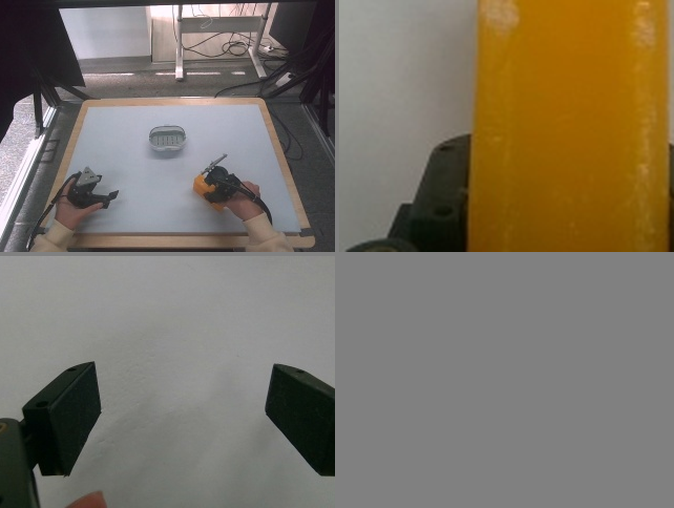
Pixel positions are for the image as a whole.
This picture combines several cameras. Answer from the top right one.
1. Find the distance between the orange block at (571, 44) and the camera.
about 0.073 m
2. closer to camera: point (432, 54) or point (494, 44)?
point (494, 44)
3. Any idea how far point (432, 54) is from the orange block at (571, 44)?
about 0.076 m
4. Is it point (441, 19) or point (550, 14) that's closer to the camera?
point (550, 14)
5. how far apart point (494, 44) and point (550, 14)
about 0.009 m
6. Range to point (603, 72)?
about 0.072 m
